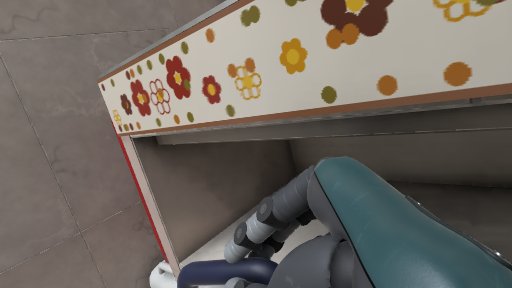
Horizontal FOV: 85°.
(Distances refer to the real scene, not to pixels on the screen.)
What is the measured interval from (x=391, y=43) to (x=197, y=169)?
1.083 ft

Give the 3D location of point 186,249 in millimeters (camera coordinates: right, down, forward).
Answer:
(-96, 146, 390)

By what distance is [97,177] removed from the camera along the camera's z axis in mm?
709

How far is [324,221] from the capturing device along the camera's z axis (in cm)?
11.5

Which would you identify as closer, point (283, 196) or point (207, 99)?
point (283, 196)

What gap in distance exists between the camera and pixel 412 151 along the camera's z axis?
0.411m

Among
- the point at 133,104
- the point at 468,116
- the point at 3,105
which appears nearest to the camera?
the point at 468,116

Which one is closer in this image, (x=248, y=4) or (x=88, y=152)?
(x=248, y=4)

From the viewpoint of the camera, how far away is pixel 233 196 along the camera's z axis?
0.454 meters

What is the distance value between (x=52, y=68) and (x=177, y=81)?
0.593m

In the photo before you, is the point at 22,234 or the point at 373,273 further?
the point at 22,234

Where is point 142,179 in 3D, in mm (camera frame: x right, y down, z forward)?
(-145, 45, 359)

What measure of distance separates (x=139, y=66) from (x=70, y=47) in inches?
21.80

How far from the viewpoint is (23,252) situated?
23.73 inches

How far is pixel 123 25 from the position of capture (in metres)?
0.763

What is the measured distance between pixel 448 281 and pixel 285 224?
4.12 inches

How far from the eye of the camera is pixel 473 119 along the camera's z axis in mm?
136

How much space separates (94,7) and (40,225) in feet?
1.769

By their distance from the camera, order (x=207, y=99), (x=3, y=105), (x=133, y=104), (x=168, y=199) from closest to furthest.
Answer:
1. (x=207, y=99)
2. (x=133, y=104)
3. (x=168, y=199)
4. (x=3, y=105)

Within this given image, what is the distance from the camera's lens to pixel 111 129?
0.735 m

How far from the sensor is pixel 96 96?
2.334ft

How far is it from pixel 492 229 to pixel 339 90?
27.9cm

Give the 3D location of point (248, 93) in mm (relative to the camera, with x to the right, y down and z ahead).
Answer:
(-5, -33, 183)
